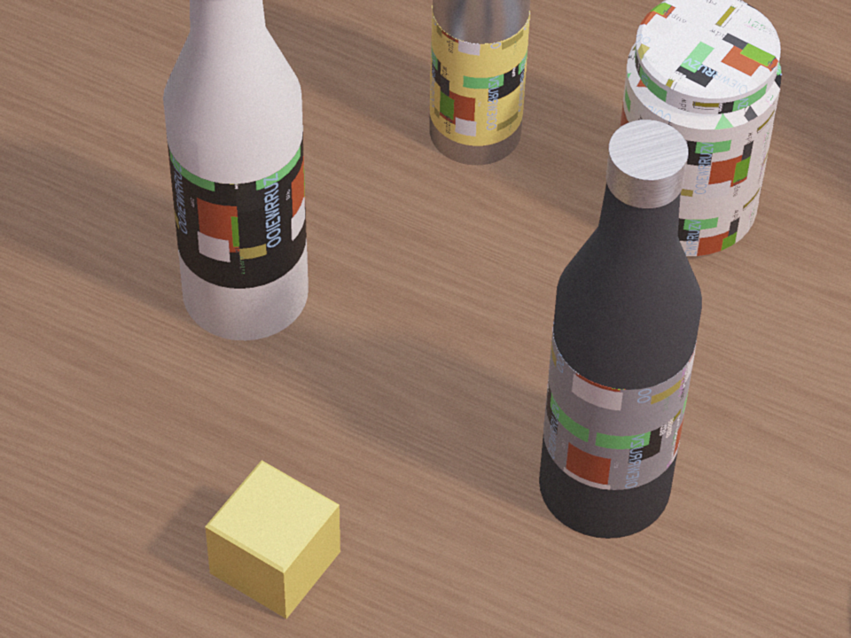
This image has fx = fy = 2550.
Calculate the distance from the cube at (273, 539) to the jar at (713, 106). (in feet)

Best guess: 0.9 feet.

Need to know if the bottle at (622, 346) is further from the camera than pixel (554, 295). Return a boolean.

False

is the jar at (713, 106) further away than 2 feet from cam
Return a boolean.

True

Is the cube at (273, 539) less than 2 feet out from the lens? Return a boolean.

False

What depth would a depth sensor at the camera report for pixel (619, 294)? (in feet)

About 3.3 feet from the camera.

